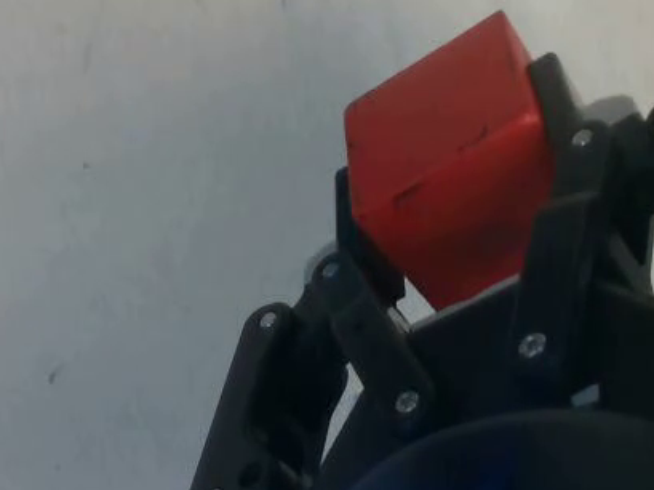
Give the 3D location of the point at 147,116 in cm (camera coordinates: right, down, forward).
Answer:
(-7.4, -5.3, 40.7)

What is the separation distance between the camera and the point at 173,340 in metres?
0.48

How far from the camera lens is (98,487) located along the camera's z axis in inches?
21.16

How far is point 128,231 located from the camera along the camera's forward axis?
1.443 feet

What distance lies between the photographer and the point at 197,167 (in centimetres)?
42.2

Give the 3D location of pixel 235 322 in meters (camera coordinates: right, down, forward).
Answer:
(-0.044, 0.038, 0.472)

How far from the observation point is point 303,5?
382 millimetres

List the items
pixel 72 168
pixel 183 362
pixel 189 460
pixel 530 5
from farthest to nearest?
pixel 189 460 > pixel 183 362 > pixel 72 168 > pixel 530 5

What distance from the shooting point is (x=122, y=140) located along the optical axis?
0.41 meters

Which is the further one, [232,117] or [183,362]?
[183,362]

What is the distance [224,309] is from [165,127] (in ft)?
0.33

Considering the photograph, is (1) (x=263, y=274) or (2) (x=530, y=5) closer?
(2) (x=530, y=5)

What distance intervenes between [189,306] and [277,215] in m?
0.07

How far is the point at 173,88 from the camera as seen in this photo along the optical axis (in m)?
0.40

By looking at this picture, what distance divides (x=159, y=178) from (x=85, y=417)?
15.3cm

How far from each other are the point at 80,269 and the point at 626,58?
0.839 ft

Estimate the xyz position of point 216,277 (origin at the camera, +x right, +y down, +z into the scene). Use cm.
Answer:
(-5.2, 1.5, 45.6)

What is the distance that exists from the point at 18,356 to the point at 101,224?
9.3cm

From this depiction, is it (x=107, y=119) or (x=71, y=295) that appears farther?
(x=71, y=295)

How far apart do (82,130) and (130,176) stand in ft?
0.09

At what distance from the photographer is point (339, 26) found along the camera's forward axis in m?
0.39

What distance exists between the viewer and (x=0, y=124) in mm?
408

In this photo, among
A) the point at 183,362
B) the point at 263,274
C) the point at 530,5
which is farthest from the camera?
the point at 183,362
